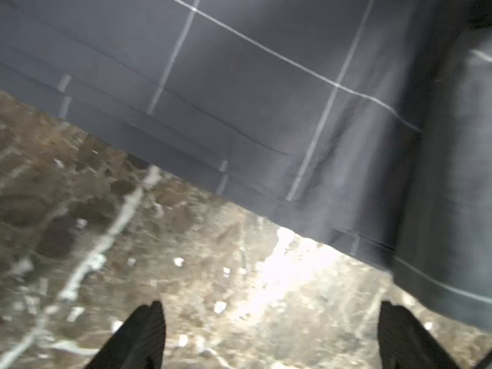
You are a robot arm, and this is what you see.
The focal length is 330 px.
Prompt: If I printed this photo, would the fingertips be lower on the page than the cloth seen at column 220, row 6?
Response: yes

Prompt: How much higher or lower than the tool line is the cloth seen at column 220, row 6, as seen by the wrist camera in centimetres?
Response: up by 7.1

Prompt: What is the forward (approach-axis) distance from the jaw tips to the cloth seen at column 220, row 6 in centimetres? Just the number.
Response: 10.2

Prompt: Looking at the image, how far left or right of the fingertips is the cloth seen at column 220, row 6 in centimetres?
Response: left by 2.7

